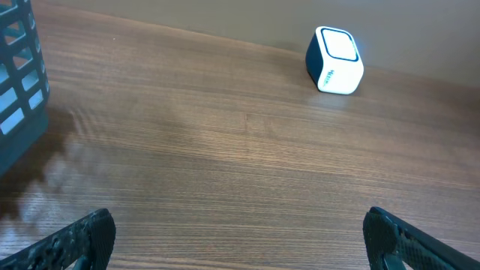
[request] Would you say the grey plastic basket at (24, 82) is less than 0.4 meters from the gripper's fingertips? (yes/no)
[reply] Yes.
